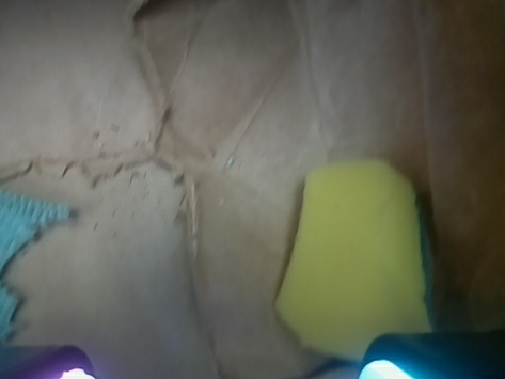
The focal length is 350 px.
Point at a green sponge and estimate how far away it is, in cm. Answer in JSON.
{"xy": [354, 284], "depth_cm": 9.7}
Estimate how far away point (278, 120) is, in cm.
11.7
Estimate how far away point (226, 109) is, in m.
0.11
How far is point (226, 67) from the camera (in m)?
0.11
